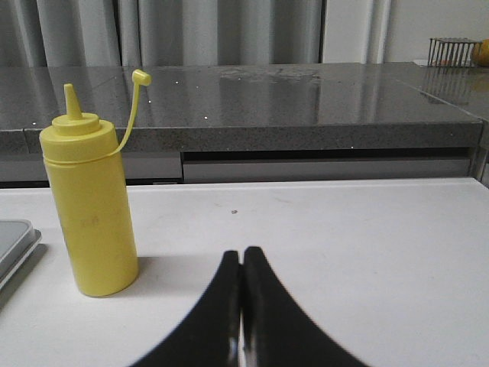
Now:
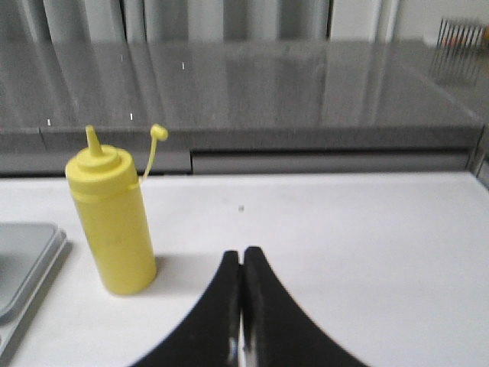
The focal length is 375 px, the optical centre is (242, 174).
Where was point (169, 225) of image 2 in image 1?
[155, 227]
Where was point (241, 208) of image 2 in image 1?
[234, 211]
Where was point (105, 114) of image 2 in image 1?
hidden
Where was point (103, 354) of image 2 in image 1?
[72, 357]
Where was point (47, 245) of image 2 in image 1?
[19, 242]
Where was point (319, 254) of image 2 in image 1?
[319, 252]
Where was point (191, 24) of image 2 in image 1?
[185, 50]
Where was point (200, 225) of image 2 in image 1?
[189, 227]
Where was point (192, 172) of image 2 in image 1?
[183, 179]
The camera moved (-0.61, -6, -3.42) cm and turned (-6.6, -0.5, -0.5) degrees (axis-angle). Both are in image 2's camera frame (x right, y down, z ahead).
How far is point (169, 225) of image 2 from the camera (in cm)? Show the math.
Same point in image 1: (155, 227)
Lens distortion: small
With the camera's turn undone = (155, 227) rotated by (6.6, 0.5, 0.5) degrees = (159, 183)
Disparity in y = 183 − 225 = -42 px
Pixels from centre = 183 − 174 = 9 px
Depth = (focal length × move down − pixels from centre × move ahead) / disparity = (375 × (-6) − 9 × (-3.42)) / (-42) = (-2250 − (-30.78)) / (-42) = -2219.22 / (-42) = 52.8 cm
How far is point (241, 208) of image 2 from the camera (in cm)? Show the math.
Same point in image 1: (234, 211)
Lens distortion: small
With the camera's turn undone = (234, 211) rotated by (6.6, 0.5, 0.5) degrees = (237, 168)
Disparity in y = 168 − 208 = -40 px
Pixels from centre = 168 − 174 = -6 px
Depth = (focal length × move down − pixels from centre × move ahead) / disparity = (375 × (-6) − (-6) × (-3.42)) / (-40) = (-2250 − 20.52) / (-40) = -2270.52 / (-40) = 56.8 cm
